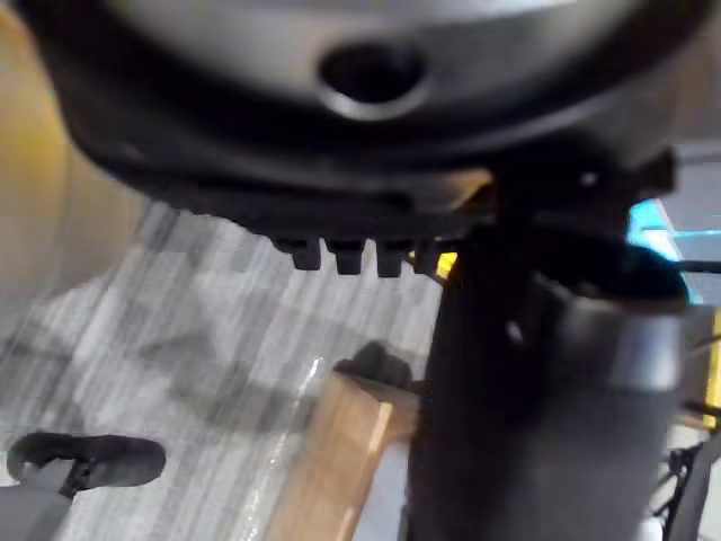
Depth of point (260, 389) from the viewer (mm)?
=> 653
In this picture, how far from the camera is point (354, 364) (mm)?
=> 755
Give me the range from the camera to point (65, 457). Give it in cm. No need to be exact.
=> 44
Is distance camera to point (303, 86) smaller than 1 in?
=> no
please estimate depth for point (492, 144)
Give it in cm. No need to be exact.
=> 5
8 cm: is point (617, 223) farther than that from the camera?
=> no
